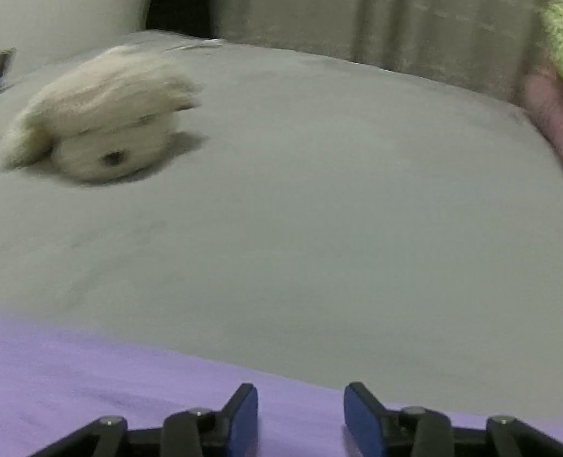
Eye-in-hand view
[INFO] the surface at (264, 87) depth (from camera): 0.716 m
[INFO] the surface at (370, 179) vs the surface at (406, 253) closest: the surface at (406, 253)
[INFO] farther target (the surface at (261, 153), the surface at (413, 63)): the surface at (413, 63)
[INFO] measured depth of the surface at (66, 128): 0.361 m
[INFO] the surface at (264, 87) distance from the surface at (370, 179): 0.397 m
